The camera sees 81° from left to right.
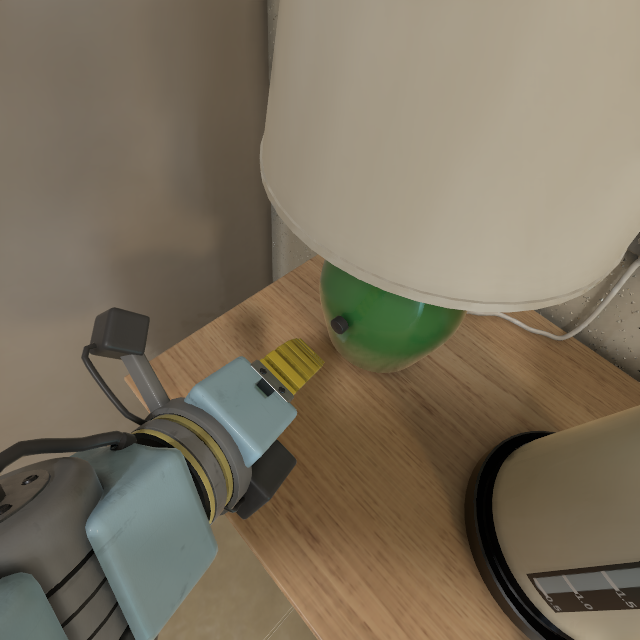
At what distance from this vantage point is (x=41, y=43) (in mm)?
410

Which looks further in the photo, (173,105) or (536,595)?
(173,105)

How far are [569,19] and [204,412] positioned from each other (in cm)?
21.3

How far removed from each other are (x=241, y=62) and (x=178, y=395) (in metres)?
0.52

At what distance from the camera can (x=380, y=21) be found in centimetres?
13.5

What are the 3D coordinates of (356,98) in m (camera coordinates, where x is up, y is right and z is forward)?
(0.092, 0.015, 0.155)

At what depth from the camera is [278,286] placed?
0.48 metres

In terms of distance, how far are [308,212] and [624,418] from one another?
0.23 m

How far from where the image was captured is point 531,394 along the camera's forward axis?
16.75 inches

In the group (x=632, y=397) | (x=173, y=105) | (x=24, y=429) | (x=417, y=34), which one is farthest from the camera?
(x=24, y=429)

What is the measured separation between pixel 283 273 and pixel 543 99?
0.89 meters

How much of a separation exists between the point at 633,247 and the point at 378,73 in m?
0.38

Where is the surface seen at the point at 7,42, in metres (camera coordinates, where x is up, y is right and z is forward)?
(0.290, -0.326, 0.391)

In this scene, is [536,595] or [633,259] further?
[633,259]

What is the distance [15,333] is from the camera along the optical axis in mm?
608

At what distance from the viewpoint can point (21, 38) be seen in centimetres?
39.7

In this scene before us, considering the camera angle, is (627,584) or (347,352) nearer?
(627,584)

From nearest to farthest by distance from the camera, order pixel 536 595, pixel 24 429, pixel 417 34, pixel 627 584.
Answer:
1. pixel 417 34
2. pixel 627 584
3. pixel 536 595
4. pixel 24 429

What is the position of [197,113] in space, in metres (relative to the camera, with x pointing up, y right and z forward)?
(0.325, -0.193, 0.589)

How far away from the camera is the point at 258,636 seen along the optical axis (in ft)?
2.93

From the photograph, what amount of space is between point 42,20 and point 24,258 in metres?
0.30

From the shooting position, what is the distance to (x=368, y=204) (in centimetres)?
17.9

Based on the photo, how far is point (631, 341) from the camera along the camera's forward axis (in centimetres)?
44.1
